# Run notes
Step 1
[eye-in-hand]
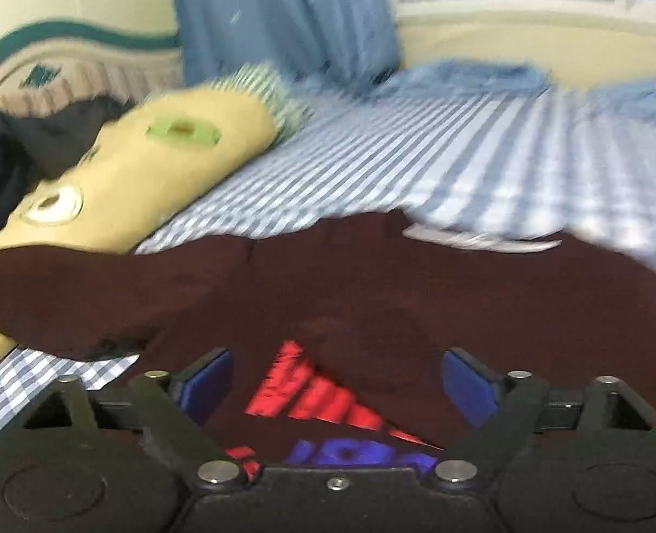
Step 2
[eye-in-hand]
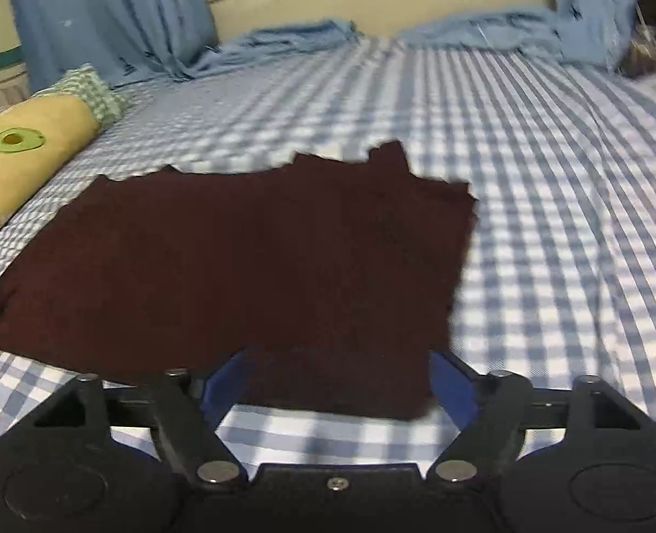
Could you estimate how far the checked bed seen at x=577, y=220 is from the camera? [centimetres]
34.4cm
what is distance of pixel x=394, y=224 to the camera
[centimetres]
36.6cm
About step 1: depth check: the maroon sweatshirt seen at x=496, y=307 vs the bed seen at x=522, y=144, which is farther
the bed
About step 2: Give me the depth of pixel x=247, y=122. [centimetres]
68.2cm
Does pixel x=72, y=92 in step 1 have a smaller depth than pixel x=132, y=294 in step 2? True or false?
false
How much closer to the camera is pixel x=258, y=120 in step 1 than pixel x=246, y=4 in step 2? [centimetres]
28.4cm
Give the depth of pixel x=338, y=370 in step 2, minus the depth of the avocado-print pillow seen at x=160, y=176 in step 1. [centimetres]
-38.7cm
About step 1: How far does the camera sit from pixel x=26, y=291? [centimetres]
44.8cm
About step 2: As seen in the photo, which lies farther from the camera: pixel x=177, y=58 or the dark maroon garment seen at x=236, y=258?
pixel x=177, y=58
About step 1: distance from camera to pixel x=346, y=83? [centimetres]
118.5cm
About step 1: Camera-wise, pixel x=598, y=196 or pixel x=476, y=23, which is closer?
pixel x=598, y=196
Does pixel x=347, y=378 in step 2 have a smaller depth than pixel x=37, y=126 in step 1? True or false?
true
